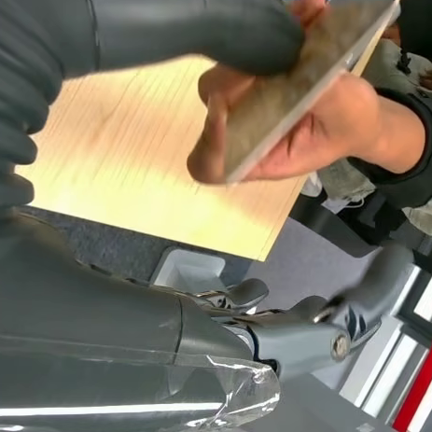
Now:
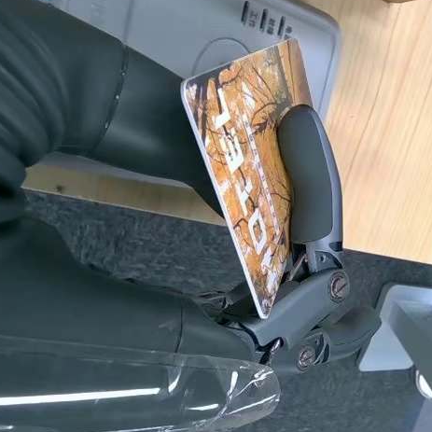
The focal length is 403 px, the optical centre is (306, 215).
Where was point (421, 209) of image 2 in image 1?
[40, 162]
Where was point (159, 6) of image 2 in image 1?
out of view
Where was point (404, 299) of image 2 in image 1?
[185, 263]
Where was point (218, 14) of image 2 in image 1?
out of view
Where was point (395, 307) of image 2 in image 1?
[174, 270]
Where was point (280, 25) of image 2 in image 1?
out of view
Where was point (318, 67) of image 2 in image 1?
out of view
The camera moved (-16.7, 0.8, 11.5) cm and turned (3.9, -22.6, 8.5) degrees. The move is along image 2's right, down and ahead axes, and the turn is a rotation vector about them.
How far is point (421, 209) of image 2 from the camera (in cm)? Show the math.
In image 1: (40, 162)
Lens distortion: small
Corrected for the turn = (40, 162) rotated by (-3.9, 22.6, -8.5) degrees = (227, 219)
Shift in x = 227 - 421 = -194 px
Pixels from centre = 227 - 306 = -79 px
Depth = (focal length * move right - pixels from centre * move ahead) / shift = (403 * (-16.7) - (-79) * 11.5) / (-194) = (-6730.1 - (-908.5)) / (-194) = -5821.6 / (-194) = 30.0 cm
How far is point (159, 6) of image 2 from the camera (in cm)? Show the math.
In image 1: out of view, so can't triangulate
Depth by eye ≈ 16.4 cm
